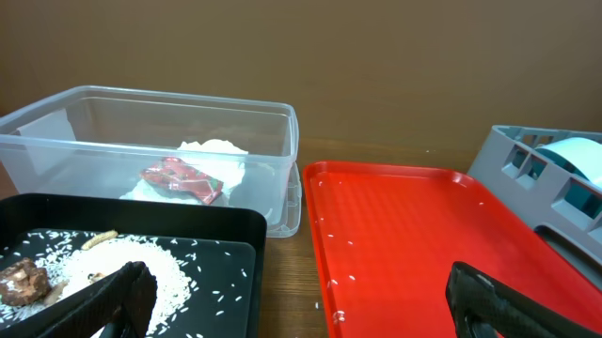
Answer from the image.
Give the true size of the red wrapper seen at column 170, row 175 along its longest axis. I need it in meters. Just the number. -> 0.074
